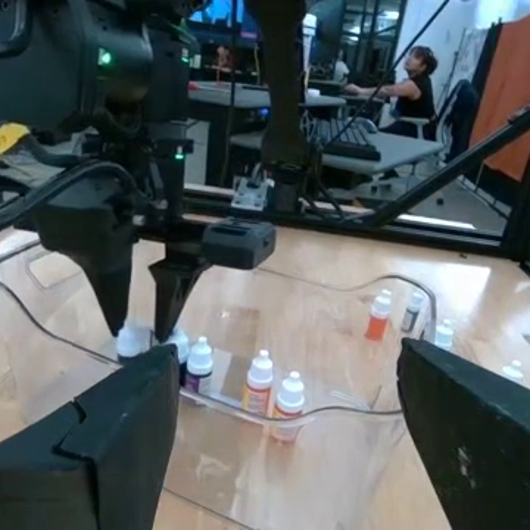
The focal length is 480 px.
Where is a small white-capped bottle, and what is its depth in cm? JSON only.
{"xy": [202, 352], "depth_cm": 34.3}
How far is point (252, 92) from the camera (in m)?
1.209
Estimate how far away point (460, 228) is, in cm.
76.9
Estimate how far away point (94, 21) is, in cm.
22.4
